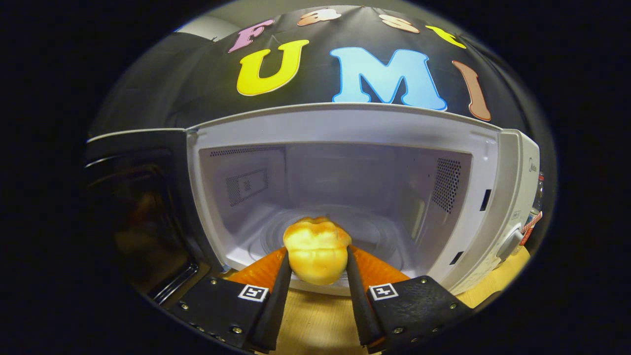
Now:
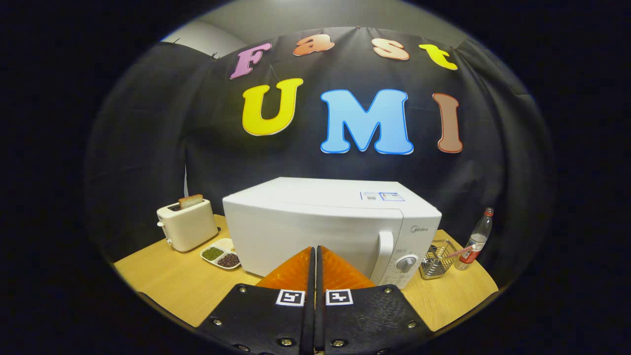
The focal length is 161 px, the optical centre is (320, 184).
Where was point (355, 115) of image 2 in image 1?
[373, 68]
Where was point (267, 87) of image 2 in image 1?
[267, 50]
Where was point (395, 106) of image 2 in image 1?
[418, 64]
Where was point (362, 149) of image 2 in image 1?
[386, 102]
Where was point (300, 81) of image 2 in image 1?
[306, 41]
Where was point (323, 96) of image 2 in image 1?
[333, 52]
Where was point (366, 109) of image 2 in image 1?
[385, 64]
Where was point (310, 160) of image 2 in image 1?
hidden
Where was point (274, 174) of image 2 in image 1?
hidden
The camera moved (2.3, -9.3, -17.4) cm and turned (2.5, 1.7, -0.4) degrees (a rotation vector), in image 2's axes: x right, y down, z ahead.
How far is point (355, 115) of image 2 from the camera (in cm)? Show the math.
Same point in image 1: (373, 68)
Lens distortion: too large to triangulate
Estimated depth ≈ 54.1 cm
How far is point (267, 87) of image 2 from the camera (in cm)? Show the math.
Same point in image 1: (267, 50)
Lens distortion: too large to triangulate
Estimated depth ≈ 60.8 cm
